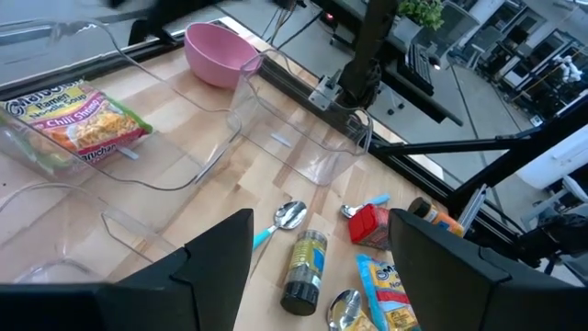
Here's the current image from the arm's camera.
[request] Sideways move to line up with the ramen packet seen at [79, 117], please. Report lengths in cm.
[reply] left 26.8 cm
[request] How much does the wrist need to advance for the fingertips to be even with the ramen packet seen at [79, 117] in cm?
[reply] 25.1 cm
